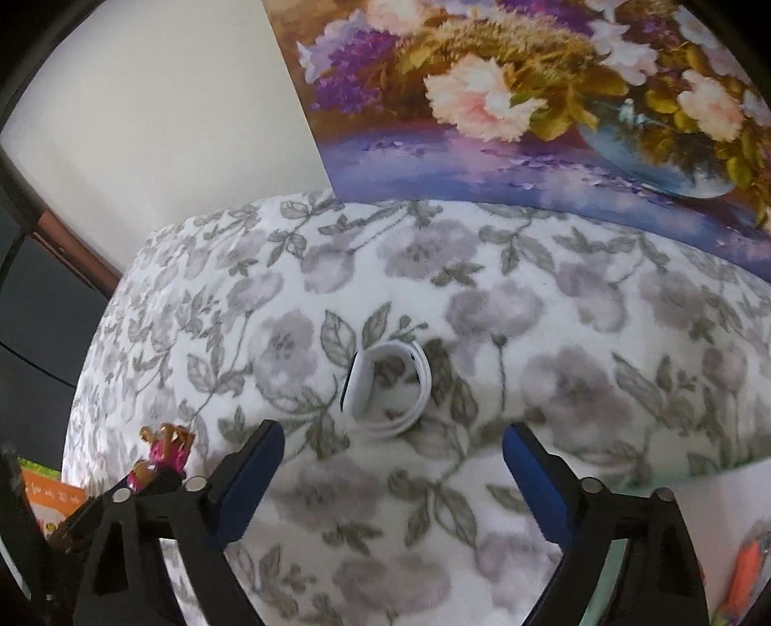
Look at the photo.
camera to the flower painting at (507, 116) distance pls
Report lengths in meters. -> 0.16
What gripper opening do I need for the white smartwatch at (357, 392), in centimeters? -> 5
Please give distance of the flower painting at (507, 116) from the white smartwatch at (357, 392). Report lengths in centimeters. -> 22
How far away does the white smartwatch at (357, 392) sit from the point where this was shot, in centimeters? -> 16
